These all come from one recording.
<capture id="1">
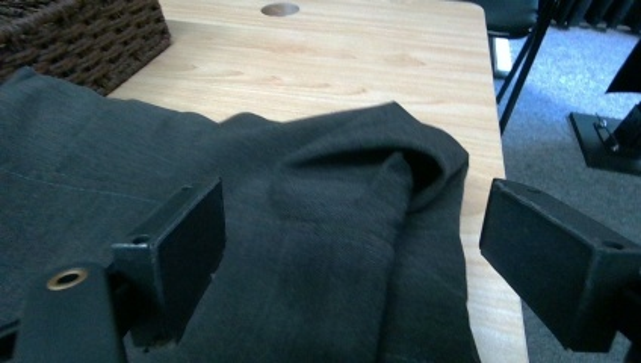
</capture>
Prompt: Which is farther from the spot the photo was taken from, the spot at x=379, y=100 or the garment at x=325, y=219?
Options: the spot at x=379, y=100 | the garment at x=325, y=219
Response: the spot at x=379, y=100

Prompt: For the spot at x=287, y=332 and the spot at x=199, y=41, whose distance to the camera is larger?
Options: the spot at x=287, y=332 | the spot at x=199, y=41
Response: the spot at x=199, y=41

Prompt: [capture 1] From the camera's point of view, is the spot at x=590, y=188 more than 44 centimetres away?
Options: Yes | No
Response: Yes

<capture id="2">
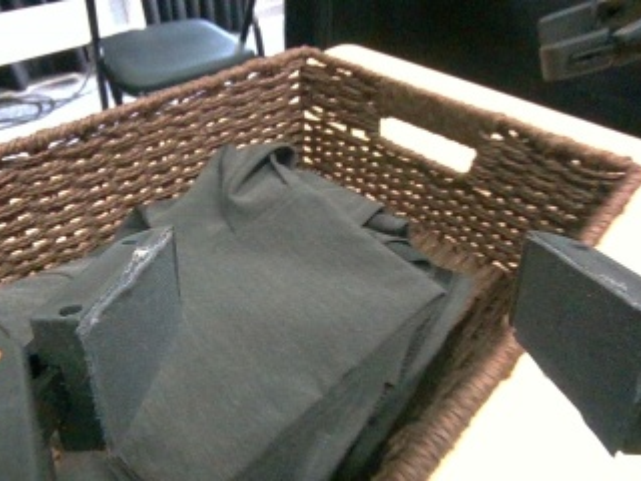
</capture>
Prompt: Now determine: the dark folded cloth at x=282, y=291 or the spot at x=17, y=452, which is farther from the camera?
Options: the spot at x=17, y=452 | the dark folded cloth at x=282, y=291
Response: the dark folded cloth at x=282, y=291

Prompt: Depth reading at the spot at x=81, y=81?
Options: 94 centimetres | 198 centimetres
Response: 198 centimetres

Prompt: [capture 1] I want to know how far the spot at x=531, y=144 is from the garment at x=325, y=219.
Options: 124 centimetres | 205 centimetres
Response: 124 centimetres

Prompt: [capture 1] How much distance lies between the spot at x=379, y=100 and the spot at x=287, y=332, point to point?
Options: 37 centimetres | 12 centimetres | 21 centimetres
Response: 21 centimetres

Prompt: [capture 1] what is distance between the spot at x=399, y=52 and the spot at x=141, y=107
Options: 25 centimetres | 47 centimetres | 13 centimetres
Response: 25 centimetres

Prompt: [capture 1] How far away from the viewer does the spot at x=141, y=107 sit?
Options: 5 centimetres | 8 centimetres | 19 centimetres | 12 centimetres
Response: 19 centimetres

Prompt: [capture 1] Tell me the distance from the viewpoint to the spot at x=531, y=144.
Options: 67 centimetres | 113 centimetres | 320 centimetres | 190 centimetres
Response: 113 centimetres

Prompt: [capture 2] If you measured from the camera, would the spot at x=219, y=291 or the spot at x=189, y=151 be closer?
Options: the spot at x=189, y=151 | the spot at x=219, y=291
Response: the spot at x=219, y=291

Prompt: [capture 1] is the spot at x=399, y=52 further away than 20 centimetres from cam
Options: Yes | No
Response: Yes

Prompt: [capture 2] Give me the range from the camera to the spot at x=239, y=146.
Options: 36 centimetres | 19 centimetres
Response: 36 centimetres

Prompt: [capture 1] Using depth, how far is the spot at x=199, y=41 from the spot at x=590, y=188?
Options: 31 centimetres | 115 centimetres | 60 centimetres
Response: 115 centimetres

